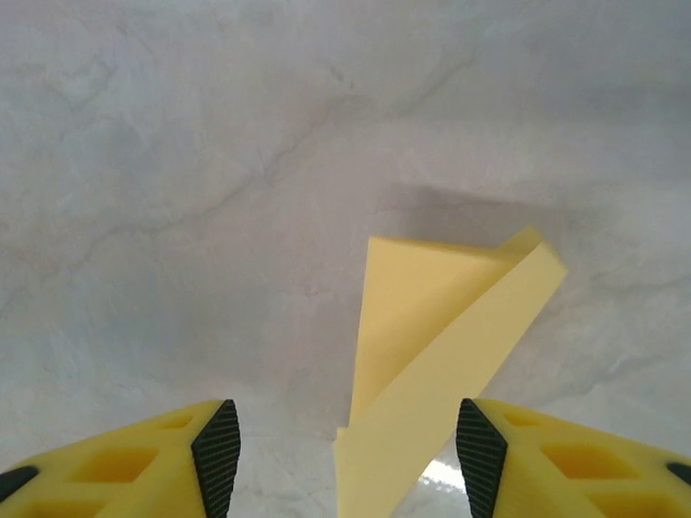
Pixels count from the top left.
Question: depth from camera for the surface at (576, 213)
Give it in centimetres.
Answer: The surface at (576, 213) appears at a camera distance of 16.7 centimetres.

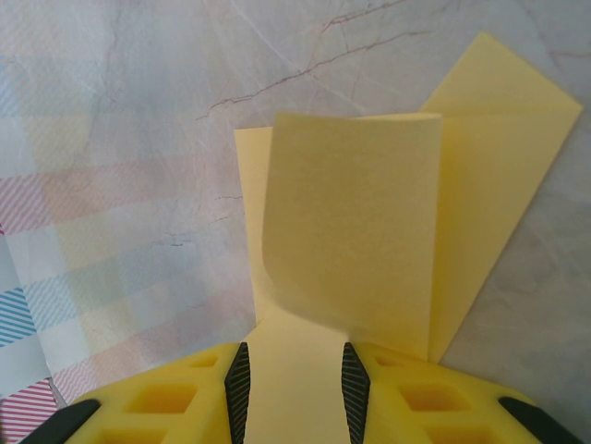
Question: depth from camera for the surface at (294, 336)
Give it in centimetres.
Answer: The surface at (294, 336) appears at a camera distance of 10.7 centimetres.

